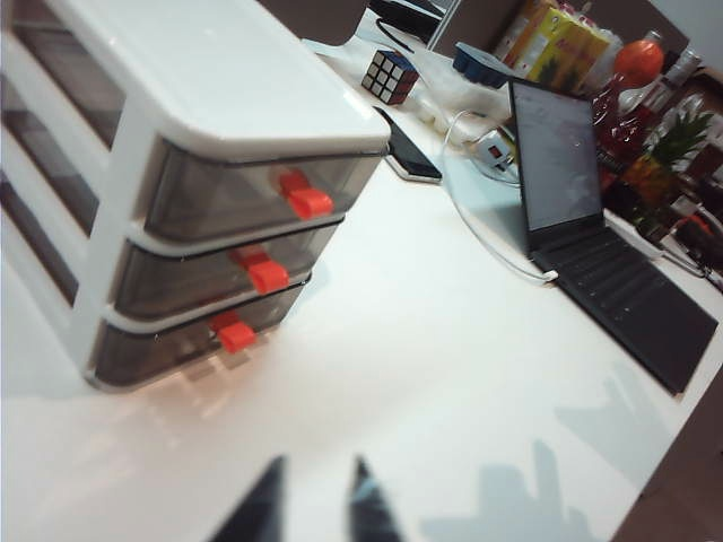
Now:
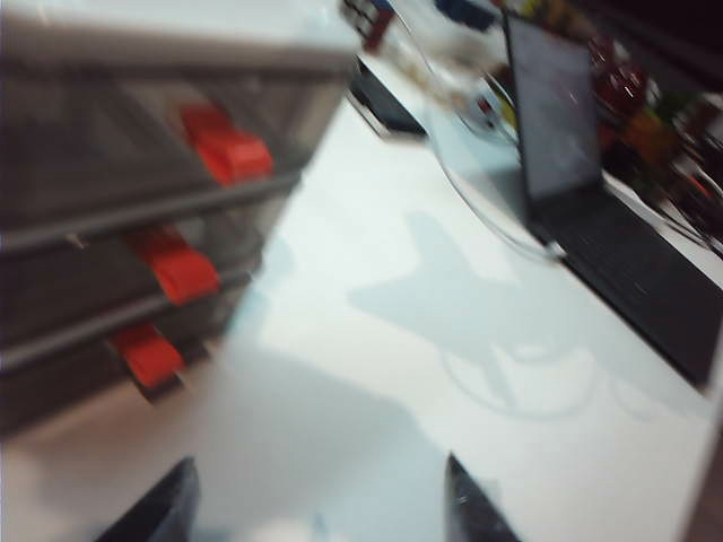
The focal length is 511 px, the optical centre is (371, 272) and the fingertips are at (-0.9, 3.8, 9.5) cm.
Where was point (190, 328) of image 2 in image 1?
[256, 320]
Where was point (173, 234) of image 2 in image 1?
[260, 250]
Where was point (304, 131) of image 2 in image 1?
[350, 186]
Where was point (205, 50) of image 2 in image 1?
[300, 145]
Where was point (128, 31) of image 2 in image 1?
[262, 140]
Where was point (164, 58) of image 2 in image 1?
[278, 151]
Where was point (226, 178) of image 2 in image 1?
[305, 215]
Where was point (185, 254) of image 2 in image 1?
[269, 262]
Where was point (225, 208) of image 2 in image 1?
[289, 236]
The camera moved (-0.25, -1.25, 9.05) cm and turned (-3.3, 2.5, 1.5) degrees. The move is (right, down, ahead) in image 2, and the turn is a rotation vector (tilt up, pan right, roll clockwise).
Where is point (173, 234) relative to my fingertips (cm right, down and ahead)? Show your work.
In image 1: (260, 250)
Lens distortion: small
Without the rotation = (260, 250) rotated by (3.3, -2.5, -1.5) degrees = (235, 223)
Shift in x = 235 - 173 = 62 px
Pixels from centre = 235 - 371 = -136 px
Depth = (focal length · move right - pixels from centre · move ahead) / shift = (511 · (-0.25) - (-136) · 9.05) / 62 = (-127.75 - (-1230.8)) / 62 = 1103.05 / 62 = 17.8 cm
Right of the camera = (x - centre x) · depth / focal length = (173 - 371) · 17.8 / 511 = -6.9 cm
Down from the camera = (y - centre y) · depth / focal length = (234 - 272) · 17.8 / 511 = -1.3 cm
From the fingertips = (right, down, depth) - fingertips = (-6.9, -1.3, 17.8) - (-0.9, 3.8, 9.5) = (-6.0, -5.1, 8.3) cm
Between the fingers? no
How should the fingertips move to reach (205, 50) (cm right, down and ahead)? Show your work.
In image 1: (300, 145)
Lens distortion: small
Without the rotation = (300, 145) rotated by (3.3, -2.5, -1.5) degrees = (272, 114)
Shift in x = 272 - 205 = 67 px
Pixels from centre = 272 - 371 = -99 px
Depth = (focal length · move right - pixels from centre · move ahead) / shift = (511 · (-0.25) - (-99) · 9.05) / 67 = (-127.75 - (-895.95)) / 67 = 768.2 / 67 = 11.5 cm
Right of the camera = (x - centre x) · depth / focal length = (205 - 371) · 11.5 / 511 = -3.7 cm
Down from the camera = (y - centre y) · depth / focal length = (50 - 272) · 11.5 / 511 = -5.0 cm
From the fingertips = (right, down, depth) - fingertips = (-3.7, -5.0, 11.5) - (-0.9, 3.8, 9.5) = (-2.8, -8.8, 2.0) cm
Between the fingers? no
